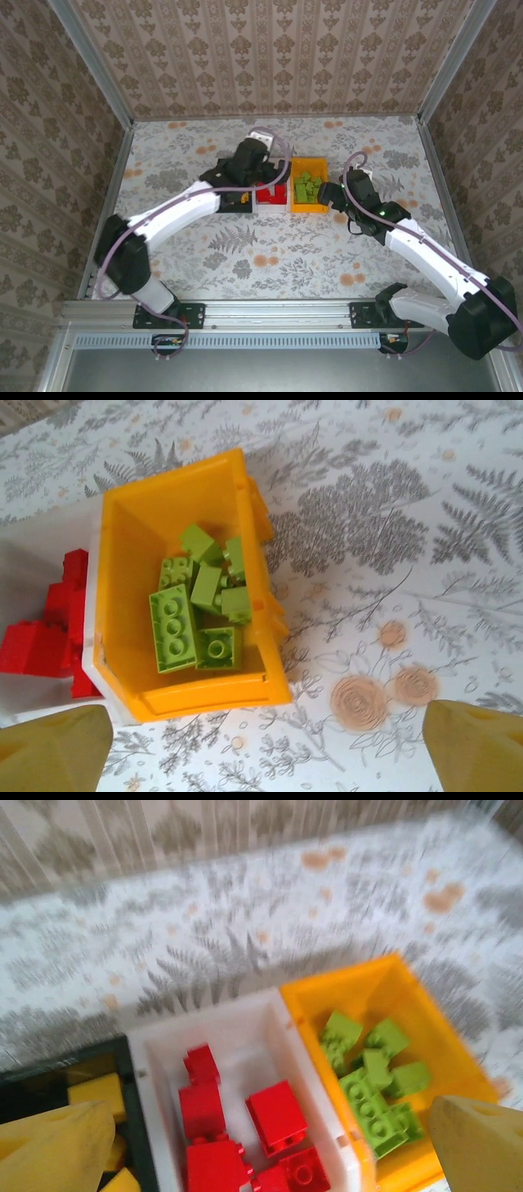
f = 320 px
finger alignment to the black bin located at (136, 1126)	left 84 millimetres, down 92 millimetres
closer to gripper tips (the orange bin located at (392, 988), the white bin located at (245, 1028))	the white bin
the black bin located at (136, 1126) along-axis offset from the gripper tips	76 millimetres
